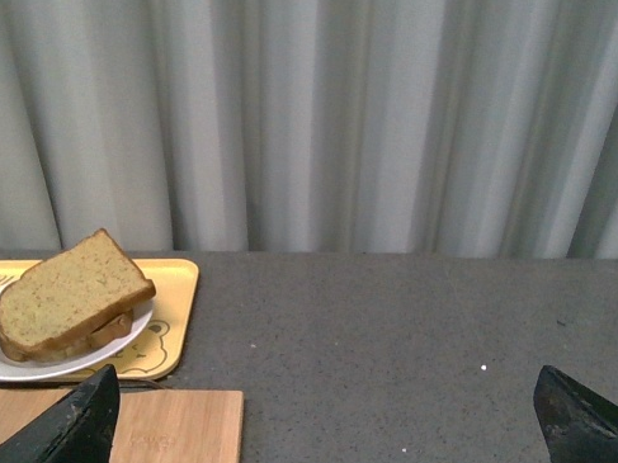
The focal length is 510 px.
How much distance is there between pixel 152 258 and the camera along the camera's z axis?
2.329ft

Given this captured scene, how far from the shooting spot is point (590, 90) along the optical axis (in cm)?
65.1

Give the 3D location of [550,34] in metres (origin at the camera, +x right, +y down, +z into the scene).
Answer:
(0.278, -0.227, 0.617)

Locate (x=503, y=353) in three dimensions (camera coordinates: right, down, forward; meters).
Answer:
(0.208, 0.131, 0.548)

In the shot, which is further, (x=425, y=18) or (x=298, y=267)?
(x=298, y=267)

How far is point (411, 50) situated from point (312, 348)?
0.374 meters

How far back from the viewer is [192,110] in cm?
65.1

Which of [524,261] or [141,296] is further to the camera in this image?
[524,261]

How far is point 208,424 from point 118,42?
44.7 centimetres

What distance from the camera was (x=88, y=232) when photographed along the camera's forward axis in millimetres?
719

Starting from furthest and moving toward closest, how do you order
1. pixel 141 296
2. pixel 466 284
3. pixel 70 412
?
pixel 466 284 > pixel 141 296 > pixel 70 412

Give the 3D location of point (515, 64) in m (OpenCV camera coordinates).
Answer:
(0.246, -0.200, 0.634)

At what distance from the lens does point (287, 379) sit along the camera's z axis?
0.495 meters

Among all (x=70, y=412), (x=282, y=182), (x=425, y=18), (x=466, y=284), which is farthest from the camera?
(x=282, y=182)

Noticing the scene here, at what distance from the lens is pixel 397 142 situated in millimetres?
684

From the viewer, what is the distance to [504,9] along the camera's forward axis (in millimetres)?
624

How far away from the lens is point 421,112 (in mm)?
658

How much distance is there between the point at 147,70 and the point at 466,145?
1.415 ft

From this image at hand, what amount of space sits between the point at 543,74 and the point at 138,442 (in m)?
0.612

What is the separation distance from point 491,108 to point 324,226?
0.888ft

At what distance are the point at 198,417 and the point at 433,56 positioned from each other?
48.6 centimetres

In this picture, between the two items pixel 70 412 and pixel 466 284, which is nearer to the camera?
pixel 70 412

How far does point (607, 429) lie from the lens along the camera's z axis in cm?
8.1
